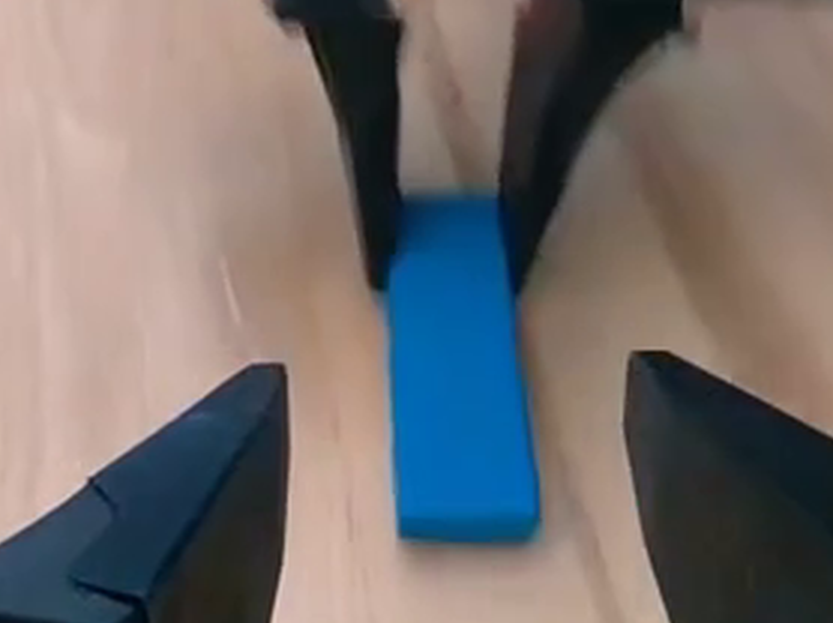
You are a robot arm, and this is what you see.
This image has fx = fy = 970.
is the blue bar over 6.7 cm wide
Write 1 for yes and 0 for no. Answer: 0
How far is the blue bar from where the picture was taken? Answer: Measured from the camera, the blue bar is 22.3 cm away.
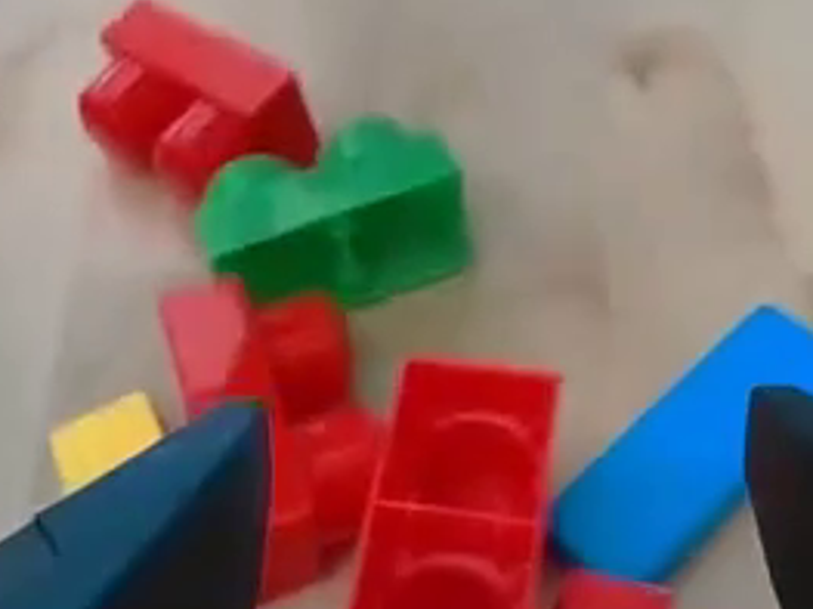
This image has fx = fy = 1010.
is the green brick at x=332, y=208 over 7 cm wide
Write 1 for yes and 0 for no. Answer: 0
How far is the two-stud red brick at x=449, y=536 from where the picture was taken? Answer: Measured from the camera, the two-stud red brick at x=449, y=536 is 17.9 cm away.
